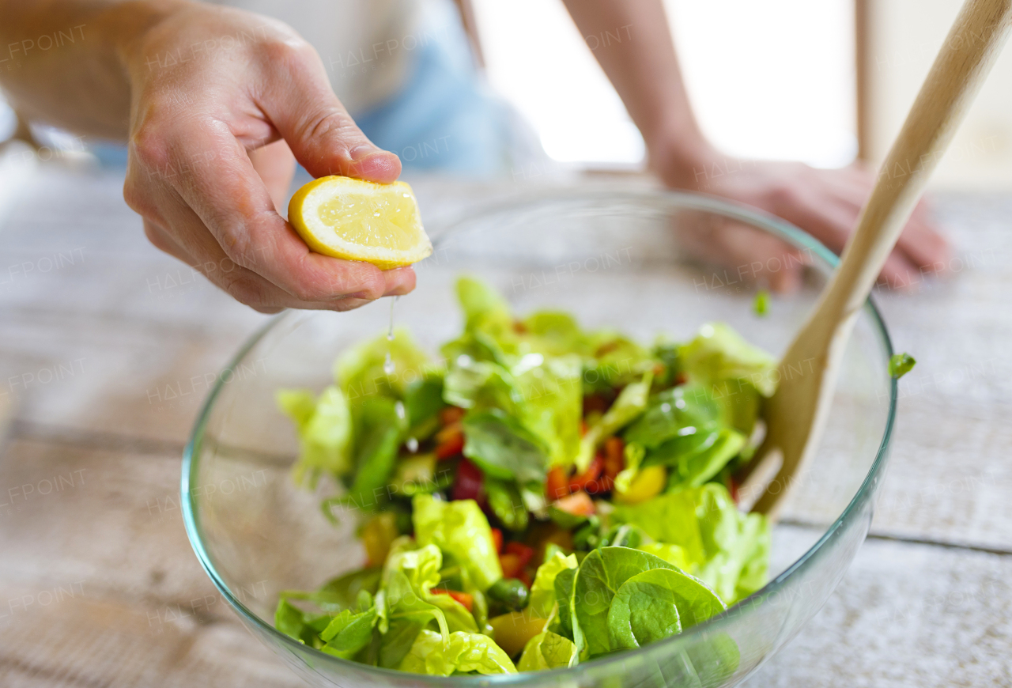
**Depth of the lemon half from the viewer?
[A] 23.5 centimeters [B] 72.7 centimeters [C] 41.3 centimeters [D] 13.4 centimeters**
[C]

